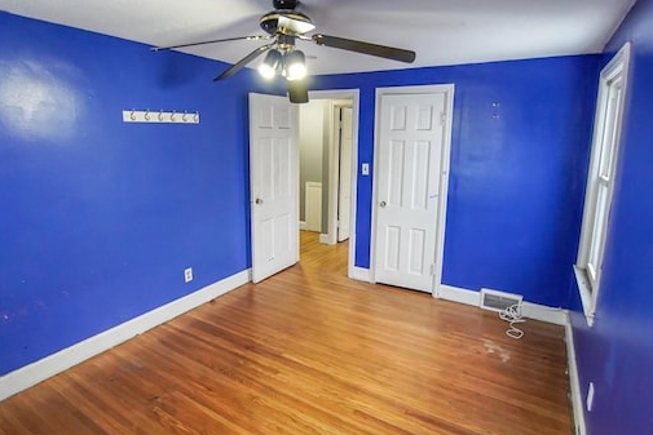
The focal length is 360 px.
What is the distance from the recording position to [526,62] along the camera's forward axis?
3017 millimetres

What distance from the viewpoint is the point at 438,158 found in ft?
11.5

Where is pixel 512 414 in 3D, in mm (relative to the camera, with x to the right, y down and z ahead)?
(1071, 1135, 2203)

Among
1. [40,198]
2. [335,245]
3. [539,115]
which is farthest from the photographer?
[335,245]

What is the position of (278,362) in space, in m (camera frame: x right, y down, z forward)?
(-0.34, 1.02, 2.63)

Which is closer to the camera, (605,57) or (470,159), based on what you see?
(605,57)

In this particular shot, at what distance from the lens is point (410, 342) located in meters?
2.93

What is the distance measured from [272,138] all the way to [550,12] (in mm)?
2654

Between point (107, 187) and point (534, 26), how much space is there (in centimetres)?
303

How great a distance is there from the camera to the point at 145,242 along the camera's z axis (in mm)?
2923

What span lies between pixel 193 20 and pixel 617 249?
252 cm

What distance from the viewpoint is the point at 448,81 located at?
3.36m

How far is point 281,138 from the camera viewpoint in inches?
158

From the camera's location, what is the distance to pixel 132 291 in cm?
288

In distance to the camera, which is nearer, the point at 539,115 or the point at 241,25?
the point at 241,25

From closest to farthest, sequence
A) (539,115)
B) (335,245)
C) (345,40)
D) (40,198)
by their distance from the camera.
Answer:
1. (345,40)
2. (40,198)
3. (539,115)
4. (335,245)

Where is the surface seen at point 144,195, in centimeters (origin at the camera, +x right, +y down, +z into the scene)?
(-145, -18, 286)

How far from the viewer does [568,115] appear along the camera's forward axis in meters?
2.95

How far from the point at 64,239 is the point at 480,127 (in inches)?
134

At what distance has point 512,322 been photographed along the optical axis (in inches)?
129

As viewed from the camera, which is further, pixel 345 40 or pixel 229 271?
pixel 229 271

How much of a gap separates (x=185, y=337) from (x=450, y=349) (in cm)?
206

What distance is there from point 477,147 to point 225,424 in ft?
9.63
